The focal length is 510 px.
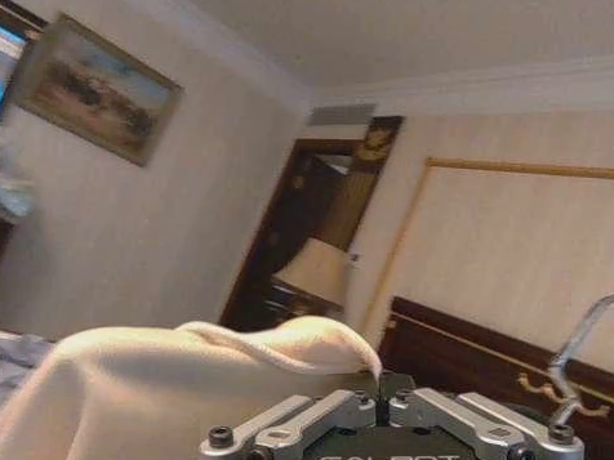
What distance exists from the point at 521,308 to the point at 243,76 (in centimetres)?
272.9

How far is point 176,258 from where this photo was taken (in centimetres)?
383.2

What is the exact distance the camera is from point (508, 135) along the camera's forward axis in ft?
8.345

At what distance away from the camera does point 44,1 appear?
3186 mm

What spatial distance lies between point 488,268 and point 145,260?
243.4cm

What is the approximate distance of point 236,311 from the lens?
3967 millimetres

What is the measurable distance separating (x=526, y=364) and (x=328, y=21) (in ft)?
7.171

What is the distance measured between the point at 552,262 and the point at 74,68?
2.978m

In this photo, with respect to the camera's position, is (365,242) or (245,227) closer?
(365,242)

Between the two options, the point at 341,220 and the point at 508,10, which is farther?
the point at 341,220

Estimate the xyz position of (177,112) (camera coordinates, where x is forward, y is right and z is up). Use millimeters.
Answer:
(3700, -898, 816)

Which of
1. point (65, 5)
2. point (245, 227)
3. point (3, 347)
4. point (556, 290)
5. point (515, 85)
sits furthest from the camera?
point (245, 227)

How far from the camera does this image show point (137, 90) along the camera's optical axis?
3.526 metres

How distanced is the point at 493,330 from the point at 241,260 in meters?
2.382

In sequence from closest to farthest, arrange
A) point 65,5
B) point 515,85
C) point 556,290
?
point 556,290 < point 515,85 < point 65,5

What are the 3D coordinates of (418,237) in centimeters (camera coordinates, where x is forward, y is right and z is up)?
(274.5, 61.2, -4.3)

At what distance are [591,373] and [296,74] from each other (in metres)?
3.052

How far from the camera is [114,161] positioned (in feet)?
11.530

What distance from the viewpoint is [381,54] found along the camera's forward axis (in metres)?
3.132

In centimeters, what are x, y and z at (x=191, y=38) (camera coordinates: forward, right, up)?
(367.8, -78.9, 132.4)

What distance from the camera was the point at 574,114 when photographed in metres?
2.297

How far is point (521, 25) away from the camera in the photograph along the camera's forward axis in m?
2.292

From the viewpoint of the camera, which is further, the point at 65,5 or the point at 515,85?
the point at 65,5
